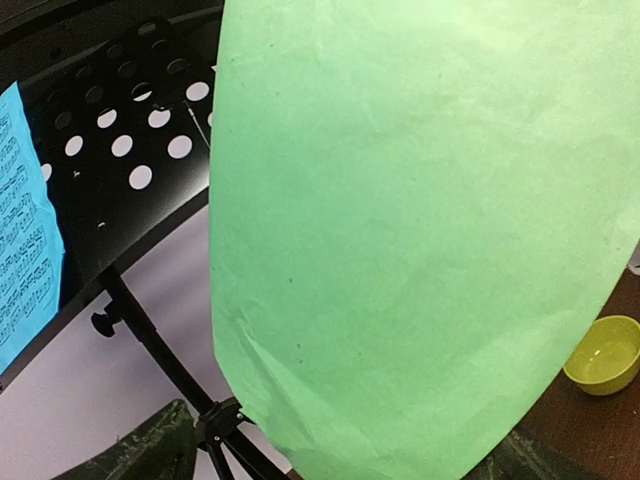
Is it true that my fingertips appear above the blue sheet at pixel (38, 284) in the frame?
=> No
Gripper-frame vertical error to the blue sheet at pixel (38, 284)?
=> 2.8 centimetres down
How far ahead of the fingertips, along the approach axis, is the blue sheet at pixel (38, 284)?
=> Approx. 11.7 centimetres
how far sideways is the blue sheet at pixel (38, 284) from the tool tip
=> 25.1 centimetres left
